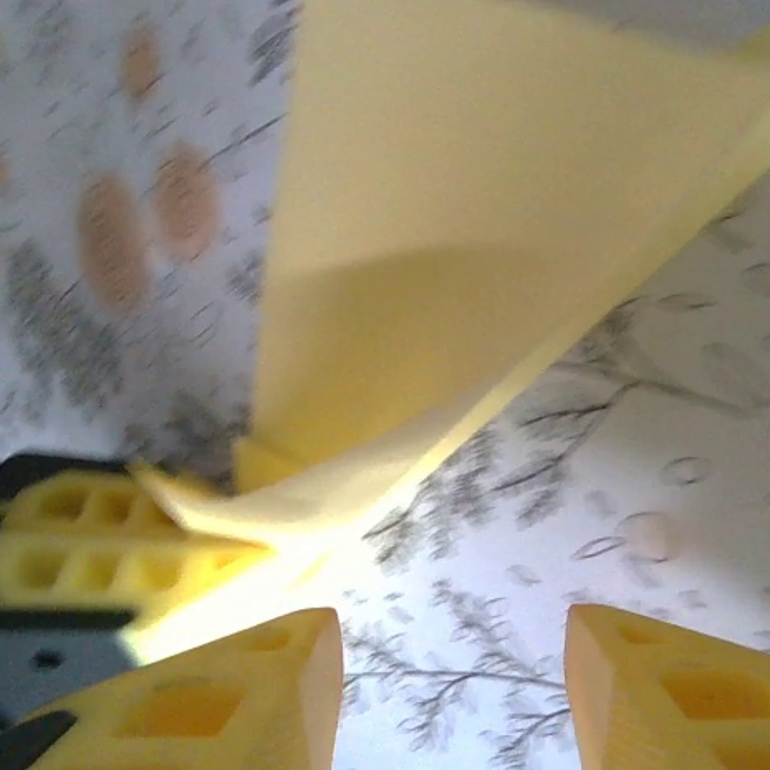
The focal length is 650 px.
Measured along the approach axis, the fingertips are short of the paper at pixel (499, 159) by 0.05 meters.
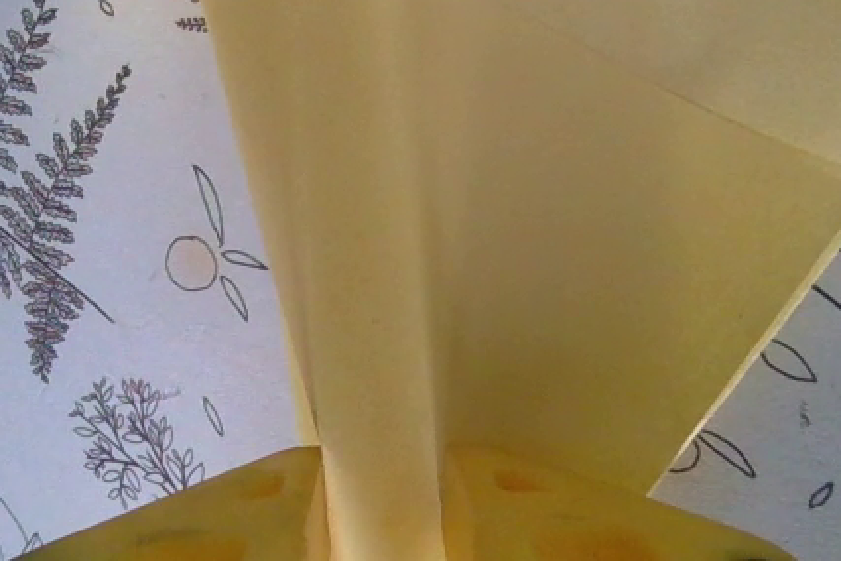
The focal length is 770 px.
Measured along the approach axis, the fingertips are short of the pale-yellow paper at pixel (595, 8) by 0.02 meters.
